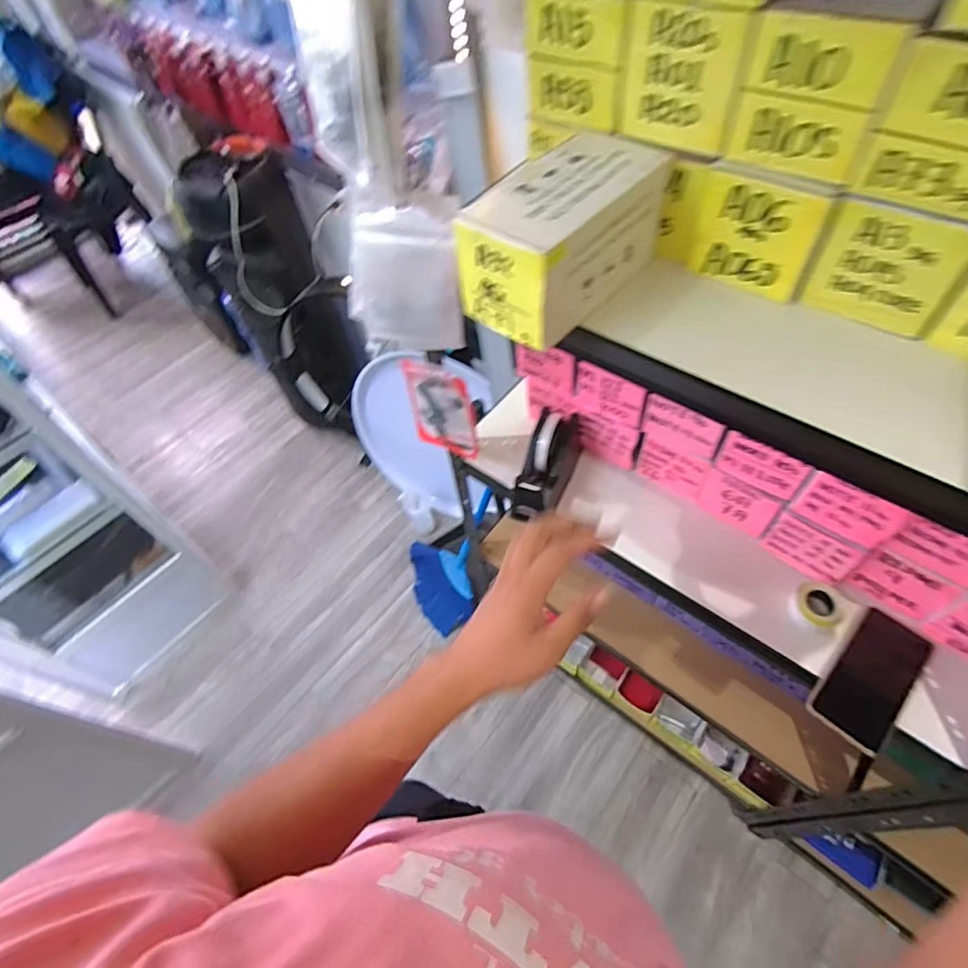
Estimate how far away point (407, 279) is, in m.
0.56
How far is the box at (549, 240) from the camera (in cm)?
47.3
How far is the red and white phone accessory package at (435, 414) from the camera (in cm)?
76.1
